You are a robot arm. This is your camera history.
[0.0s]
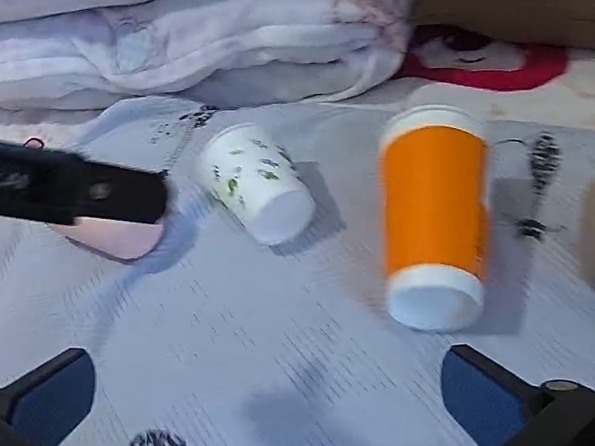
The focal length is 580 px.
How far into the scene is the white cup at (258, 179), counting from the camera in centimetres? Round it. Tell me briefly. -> Its depth is about 42 centimeters.
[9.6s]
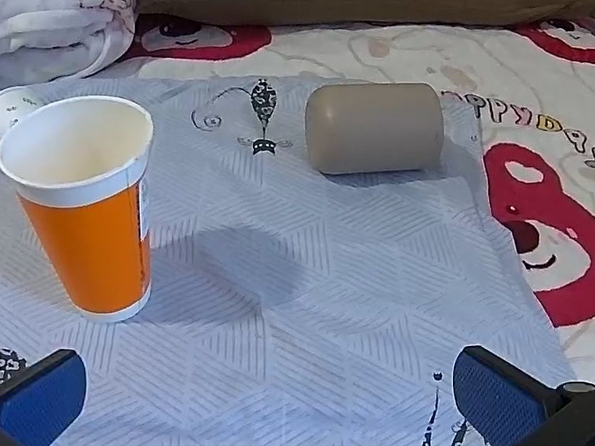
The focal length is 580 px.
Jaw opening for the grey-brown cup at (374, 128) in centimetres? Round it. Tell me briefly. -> Looks like 7 centimeters.
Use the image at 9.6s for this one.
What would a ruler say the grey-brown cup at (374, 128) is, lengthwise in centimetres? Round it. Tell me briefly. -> Best guess, 12 centimeters.
